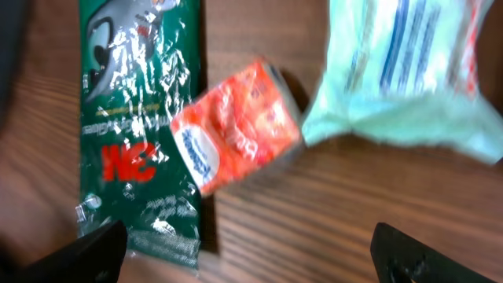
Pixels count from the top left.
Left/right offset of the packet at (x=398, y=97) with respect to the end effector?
right 6.2 cm
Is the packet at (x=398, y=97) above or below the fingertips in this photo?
above
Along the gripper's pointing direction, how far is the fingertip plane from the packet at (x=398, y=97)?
3.1 cm
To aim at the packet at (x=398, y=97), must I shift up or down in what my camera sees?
up
